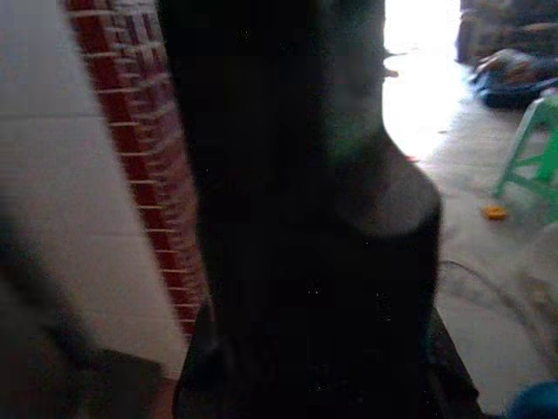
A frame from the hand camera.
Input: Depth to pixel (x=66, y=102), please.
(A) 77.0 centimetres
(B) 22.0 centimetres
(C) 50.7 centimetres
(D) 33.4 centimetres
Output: (C)
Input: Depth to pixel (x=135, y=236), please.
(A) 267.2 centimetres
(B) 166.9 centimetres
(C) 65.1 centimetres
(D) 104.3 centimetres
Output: (C)
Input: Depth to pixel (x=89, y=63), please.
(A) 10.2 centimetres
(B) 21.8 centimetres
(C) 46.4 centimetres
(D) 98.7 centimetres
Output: (C)
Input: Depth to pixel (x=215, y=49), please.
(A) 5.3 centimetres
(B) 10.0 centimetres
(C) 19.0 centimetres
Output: (A)
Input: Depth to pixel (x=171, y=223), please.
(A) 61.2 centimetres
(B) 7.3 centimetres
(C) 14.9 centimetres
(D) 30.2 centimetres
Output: (A)
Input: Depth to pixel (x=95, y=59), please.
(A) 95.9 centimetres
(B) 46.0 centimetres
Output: (B)
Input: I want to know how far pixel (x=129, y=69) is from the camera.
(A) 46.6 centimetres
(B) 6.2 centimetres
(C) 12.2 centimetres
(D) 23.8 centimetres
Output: (A)
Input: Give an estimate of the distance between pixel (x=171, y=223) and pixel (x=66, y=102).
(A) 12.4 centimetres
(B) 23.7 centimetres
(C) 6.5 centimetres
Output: (B)
